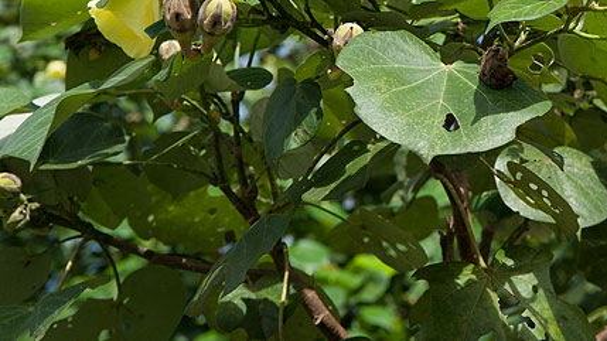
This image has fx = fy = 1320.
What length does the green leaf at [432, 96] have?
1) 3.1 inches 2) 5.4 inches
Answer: 2
